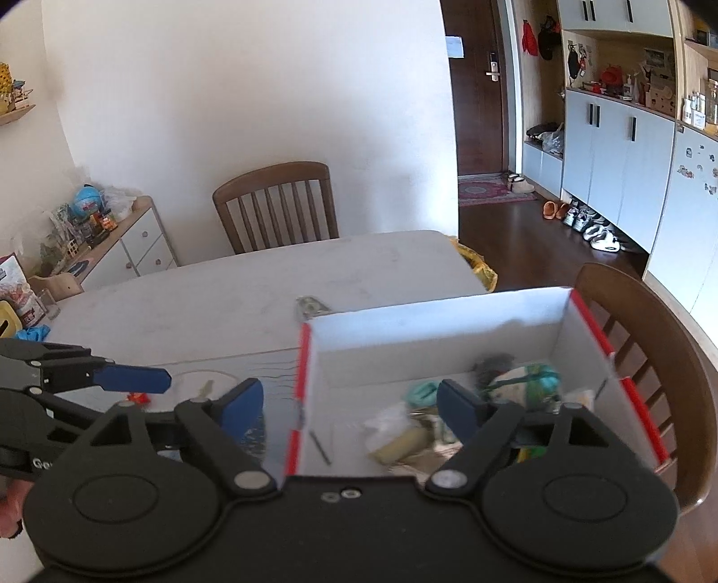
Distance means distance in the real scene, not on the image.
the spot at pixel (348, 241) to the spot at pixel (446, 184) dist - 85.1 cm
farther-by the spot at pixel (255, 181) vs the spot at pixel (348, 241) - 48.7 cm
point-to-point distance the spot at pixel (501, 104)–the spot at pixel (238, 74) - 249.6 cm
